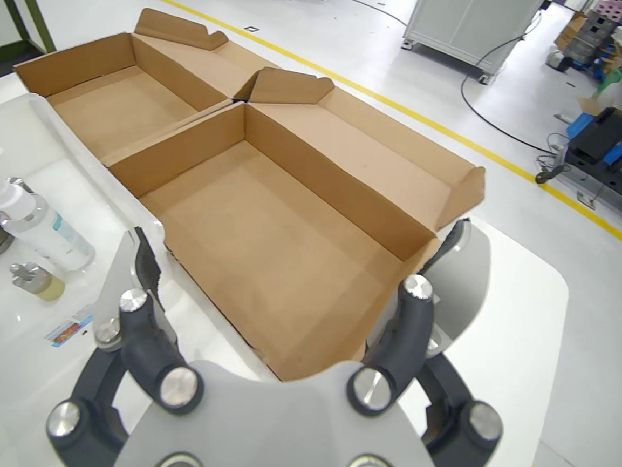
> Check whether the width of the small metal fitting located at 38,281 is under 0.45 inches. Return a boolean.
False
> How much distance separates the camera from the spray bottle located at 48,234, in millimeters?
Approx. 235 millimeters.
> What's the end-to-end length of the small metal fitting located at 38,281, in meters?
Approx. 0.057 meters.
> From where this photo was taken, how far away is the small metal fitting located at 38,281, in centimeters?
Approx. 24.1 centimeters.
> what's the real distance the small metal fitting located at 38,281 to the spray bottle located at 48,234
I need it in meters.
Approx. 0.051 meters.
